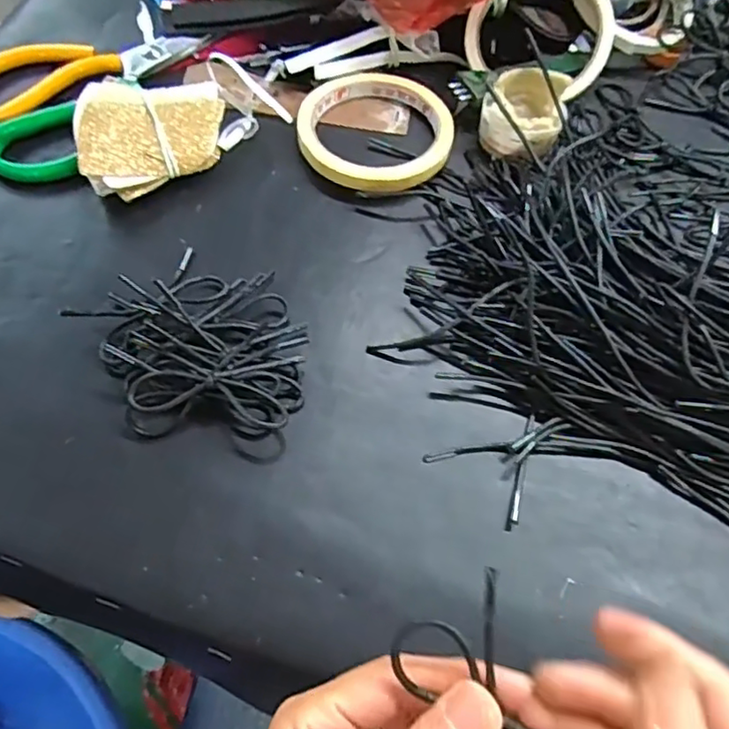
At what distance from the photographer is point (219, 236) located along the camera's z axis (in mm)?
349

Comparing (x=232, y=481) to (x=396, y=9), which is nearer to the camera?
(x=232, y=481)

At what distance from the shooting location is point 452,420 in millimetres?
309

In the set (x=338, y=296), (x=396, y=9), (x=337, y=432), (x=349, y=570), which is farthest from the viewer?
(x=396, y=9)

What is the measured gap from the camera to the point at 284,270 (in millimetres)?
336

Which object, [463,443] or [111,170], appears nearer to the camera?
[463,443]

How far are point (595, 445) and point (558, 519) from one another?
4.3 cm

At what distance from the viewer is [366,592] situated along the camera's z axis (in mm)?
264

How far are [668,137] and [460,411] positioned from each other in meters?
0.235

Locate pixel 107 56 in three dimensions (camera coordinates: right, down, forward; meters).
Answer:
(-0.162, -0.195, 0.388)

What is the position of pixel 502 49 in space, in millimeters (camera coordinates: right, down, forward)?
(94, -215, 419)

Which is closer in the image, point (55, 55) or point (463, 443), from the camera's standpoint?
point (463, 443)

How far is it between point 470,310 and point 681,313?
0.099m

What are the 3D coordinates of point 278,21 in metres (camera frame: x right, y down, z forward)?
(-0.058, -0.230, 0.413)

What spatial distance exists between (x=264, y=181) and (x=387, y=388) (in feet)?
0.488

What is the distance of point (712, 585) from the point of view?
277 millimetres

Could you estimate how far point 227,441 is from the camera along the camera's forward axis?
29.4cm

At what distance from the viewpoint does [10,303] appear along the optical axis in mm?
323

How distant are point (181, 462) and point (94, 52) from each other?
0.920 ft

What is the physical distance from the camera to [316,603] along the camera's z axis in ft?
0.861

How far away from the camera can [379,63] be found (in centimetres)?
40.5

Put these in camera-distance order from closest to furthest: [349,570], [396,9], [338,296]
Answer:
[349,570] → [338,296] → [396,9]

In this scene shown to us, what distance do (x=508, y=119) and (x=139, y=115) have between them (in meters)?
0.214
